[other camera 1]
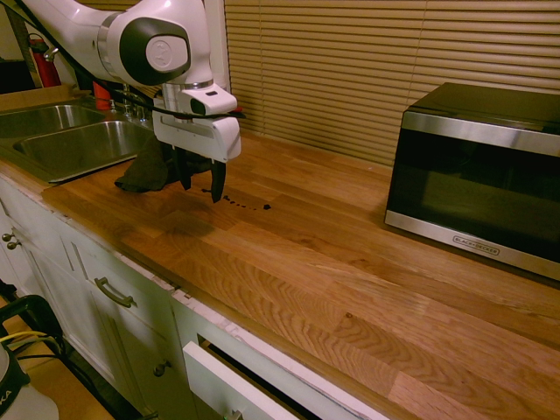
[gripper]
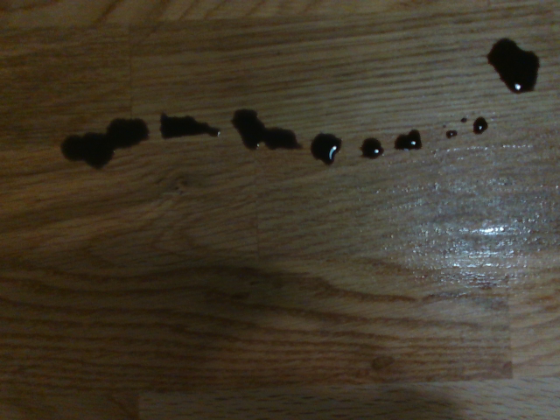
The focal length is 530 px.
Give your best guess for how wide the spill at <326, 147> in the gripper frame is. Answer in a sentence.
Side to side, the width of the spill at <326, 147> in the gripper frame is about 11 mm.
